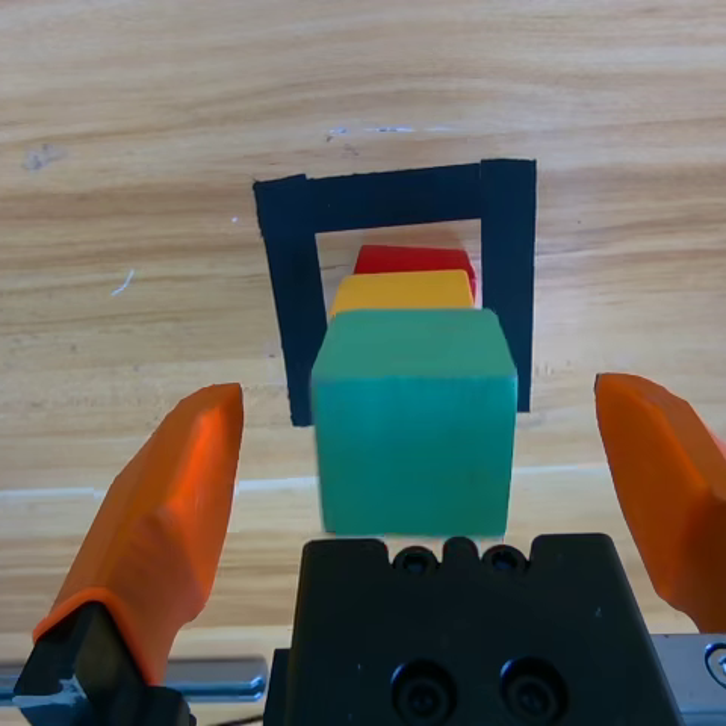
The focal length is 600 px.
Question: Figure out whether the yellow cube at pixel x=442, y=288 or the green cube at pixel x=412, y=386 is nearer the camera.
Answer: green cube

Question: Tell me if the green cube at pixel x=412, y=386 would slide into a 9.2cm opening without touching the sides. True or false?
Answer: true

